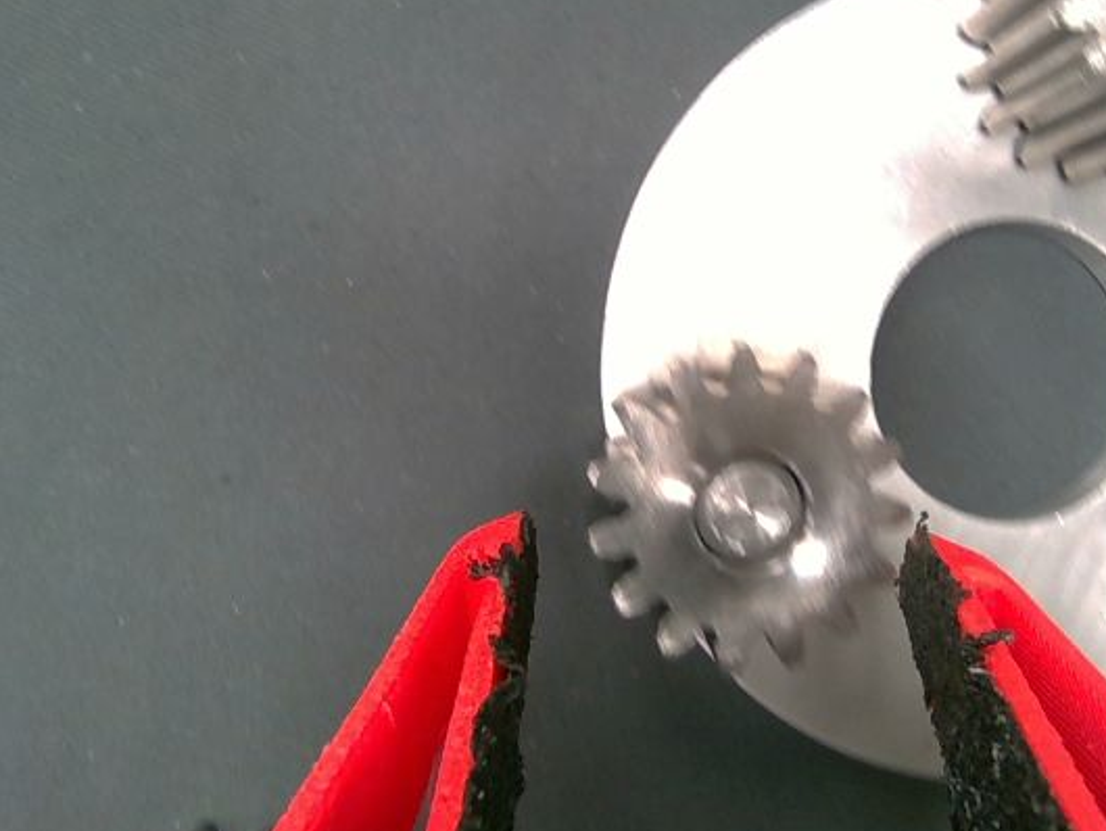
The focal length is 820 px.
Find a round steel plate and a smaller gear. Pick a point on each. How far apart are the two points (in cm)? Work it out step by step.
Round steel plate: pixel (798, 243), depth ≈ 13.4 cm
Smaller gear: pixel (746, 506), depth ≈ 10.2 cm
Gap in the image plane ≈ 3.9 cm
Depth gap = 13.4 - 10.2 = 3.2 cm
Distance = sqrt(gap in the image plane^2 + depth gap^2) = sqrt(3.9^2 + 3.2^2) = 5.0 cm
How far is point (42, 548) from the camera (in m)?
0.13
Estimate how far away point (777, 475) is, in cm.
10.3
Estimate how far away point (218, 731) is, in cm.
13.3
